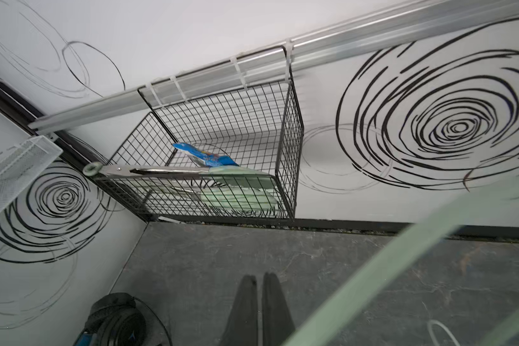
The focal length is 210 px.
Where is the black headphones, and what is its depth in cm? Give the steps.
Position in the image: (116, 321)
Edge pixels: (85, 324), (145, 324)
Apparent size = 145 - 85 = 60 px
Actual size ≈ 14.3 cm
Depth = focal length · actual size / apparent size = 210 · 14.3 / 60 = 50.0 cm
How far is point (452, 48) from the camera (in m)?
0.255
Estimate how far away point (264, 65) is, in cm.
28.2
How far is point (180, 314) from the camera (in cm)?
53.1
